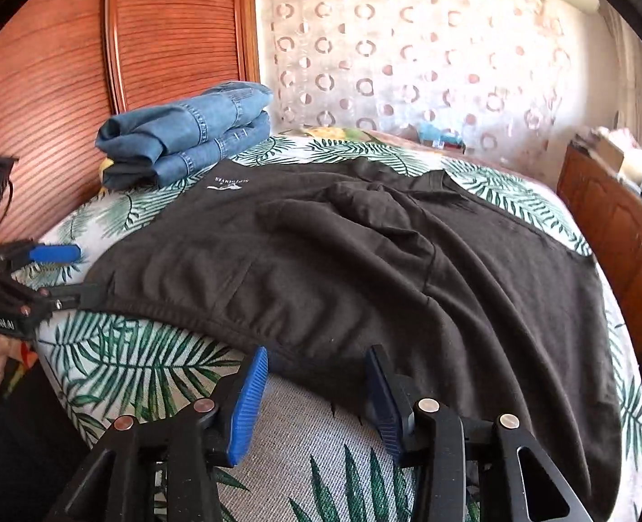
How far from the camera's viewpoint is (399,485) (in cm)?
9.0

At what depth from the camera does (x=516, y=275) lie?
204mm

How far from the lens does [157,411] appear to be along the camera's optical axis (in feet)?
0.359

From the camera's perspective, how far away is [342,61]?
1.717m

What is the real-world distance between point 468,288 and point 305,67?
225.5 centimetres

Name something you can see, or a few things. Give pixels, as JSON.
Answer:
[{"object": "wooden headboard", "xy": [46, 86]}]

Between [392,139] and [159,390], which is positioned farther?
[392,139]

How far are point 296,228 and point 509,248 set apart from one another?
0.204 metres

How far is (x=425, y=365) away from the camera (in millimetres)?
134

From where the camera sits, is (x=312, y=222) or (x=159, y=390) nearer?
(x=159, y=390)

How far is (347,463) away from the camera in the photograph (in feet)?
0.326

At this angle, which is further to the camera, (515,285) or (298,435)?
(515,285)

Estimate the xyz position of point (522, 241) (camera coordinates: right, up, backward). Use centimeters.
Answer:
(21.6, 2.6, -24.9)

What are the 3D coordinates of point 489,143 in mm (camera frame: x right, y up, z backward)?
(1195, 861, -1640)

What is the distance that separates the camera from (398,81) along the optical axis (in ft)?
5.508

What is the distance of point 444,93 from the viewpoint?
1.612 metres

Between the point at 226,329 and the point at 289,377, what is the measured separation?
45 mm

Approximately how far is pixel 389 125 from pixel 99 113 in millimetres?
1846
